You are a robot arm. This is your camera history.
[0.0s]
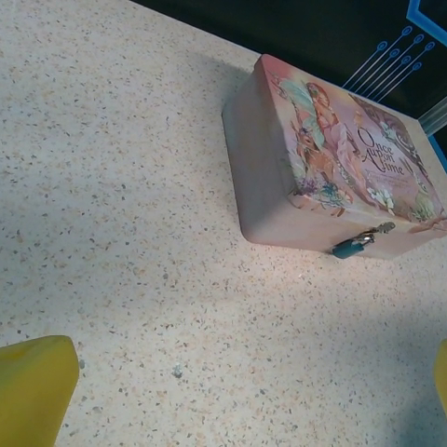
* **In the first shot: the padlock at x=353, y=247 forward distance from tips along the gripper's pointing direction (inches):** 10.2
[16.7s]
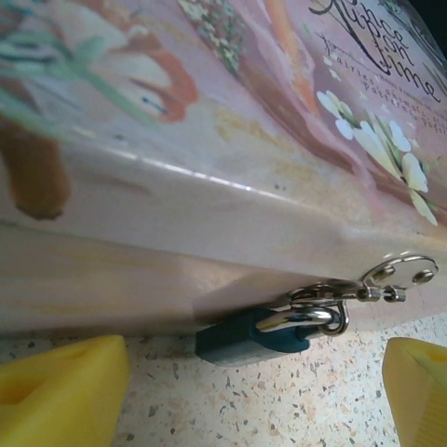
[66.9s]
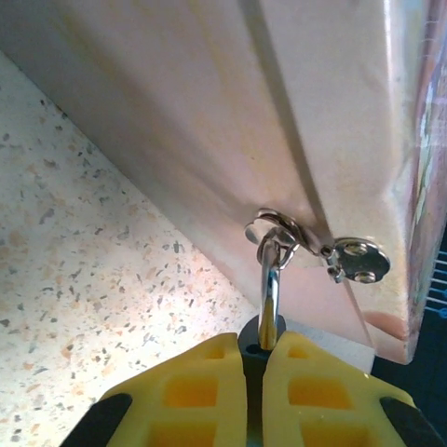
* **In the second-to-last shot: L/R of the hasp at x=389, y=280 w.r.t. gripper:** right
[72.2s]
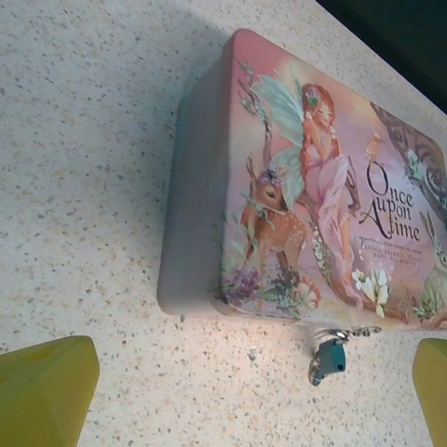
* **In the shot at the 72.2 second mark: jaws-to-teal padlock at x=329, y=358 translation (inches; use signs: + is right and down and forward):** 2.3, 5.9, 5.4
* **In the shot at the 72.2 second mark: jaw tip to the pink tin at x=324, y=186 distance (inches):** 6.4
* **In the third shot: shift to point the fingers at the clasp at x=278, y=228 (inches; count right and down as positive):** 0.2, -1.3
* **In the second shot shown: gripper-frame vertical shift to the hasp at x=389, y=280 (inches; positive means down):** -1.0
